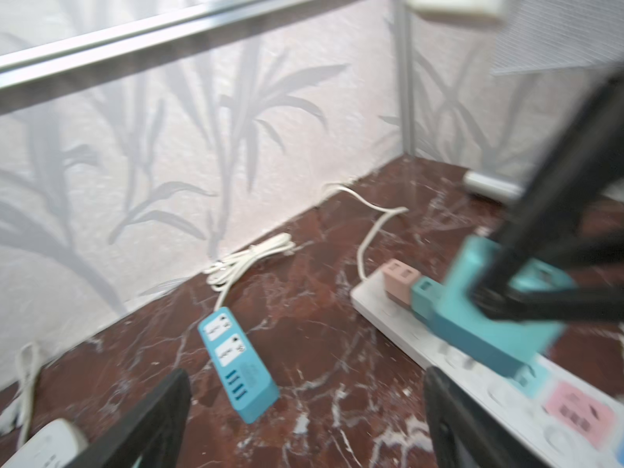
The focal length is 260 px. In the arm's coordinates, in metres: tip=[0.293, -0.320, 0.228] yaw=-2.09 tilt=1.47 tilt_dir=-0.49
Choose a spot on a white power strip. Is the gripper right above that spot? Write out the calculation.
White power strip: at (546, 436)
Where the gripper would land: below the picture
Gap right in the picture ≈ 0.148 m
Gap up in the picture ≈ 0.039 m
Picture right, in the arm's axes = (cos(yaw), sin(yaw)) = (cos(-2.09), sin(-2.09)) = (-0.496, -0.868)
Picture up, in the arm's axes = (-sin(yaw), cos(yaw)) = (0.868, -0.496)
Move = gap right × picture right + gap up × picture up = 0.148 × (-0.496, -0.868) + 0.039 × (0.868, -0.496) = (-0.040, -0.148) m
Target = tip + move = (0.293, -0.320) + (-0.040, -0.148) = (0.253, -0.468) m
Length of the move = √((-0.040)² + (-0.148)²) = 0.153 m
Lined up (within 0.02 m)? 0.153 ≥ 0.02, so no
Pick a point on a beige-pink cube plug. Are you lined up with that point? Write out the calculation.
Beige-pink cube plug: at (400, 275)
Where the gripper would land: below the picture
Gap right in the picture ≈ 0.080 m
Gap up in the picture ≈ 0.182 m
Picture right, in the arm's axes = (cos(yaw), sin(yaw)) = (cos(-2.09), sin(-2.09)) = (-0.496, -0.868)
Picture up, in the arm's axes = (-sin(yaw), cos(yaw)) = (0.868, -0.496)
Move = gap right × picture right + gap up × picture up = 0.080 × (-0.496, -0.868) + 0.182 × (0.868, -0.496) = (0.118, -0.160) m
Target = tip + move = (0.293, -0.320) + (0.118, -0.160) = (0.411, -0.480) m
Length of the move = √(0.118² + (-0.160)²) = 0.199 m
Lined up (within 0.02 m)? 0.199 ≥ 0.02, so no
